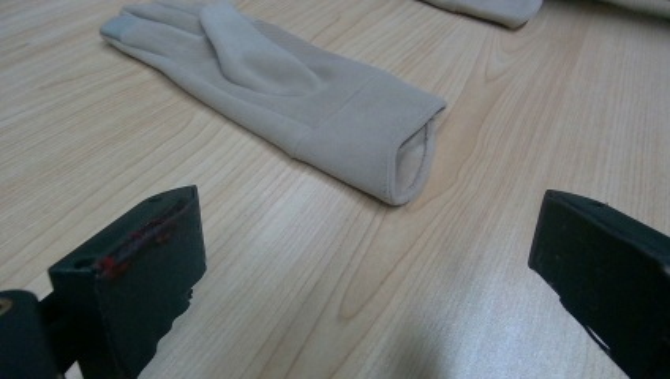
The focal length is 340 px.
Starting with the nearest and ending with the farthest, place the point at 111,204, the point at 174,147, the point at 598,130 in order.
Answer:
the point at 111,204 < the point at 174,147 < the point at 598,130

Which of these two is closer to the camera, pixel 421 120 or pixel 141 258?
pixel 141 258

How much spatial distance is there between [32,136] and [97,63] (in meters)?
0.071

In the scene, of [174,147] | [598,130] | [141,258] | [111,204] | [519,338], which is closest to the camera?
[141,258]

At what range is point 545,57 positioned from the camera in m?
0.251

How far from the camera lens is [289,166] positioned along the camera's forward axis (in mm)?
175

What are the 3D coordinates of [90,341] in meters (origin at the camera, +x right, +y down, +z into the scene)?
(-0.041, 0.025, 0.057)

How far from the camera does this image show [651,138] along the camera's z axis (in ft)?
0.648

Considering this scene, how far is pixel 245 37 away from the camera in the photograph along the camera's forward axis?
228 millimetres

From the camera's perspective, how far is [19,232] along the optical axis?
5.68 inches

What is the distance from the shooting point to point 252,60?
0.722ft

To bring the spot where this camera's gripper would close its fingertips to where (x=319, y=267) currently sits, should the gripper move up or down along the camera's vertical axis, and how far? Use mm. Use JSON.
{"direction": "down", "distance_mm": 24}

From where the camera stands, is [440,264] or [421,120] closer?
[440,264]

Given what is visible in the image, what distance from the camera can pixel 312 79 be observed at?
0.717 ft

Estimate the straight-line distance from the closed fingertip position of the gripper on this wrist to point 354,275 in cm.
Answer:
3.7

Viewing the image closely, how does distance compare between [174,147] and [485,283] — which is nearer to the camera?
[485,283]

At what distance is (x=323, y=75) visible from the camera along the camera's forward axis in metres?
0.224

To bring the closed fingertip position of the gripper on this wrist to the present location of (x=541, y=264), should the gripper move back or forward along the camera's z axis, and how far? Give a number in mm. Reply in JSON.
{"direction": "back", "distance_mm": 26}

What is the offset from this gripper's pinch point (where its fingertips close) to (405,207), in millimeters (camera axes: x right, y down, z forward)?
(23, 1, 48)

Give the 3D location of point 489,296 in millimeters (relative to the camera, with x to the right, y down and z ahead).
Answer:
(61, 42, 135)

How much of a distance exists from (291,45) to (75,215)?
169 mm

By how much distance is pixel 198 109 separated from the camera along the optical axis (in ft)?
0.655

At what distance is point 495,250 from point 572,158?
0.083 metres

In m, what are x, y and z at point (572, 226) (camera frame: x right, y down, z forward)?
(0.053, 0.008, 0.076)

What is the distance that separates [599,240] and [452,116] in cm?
14.6

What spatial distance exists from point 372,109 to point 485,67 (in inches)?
3.96

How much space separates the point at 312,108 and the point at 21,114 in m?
0.164
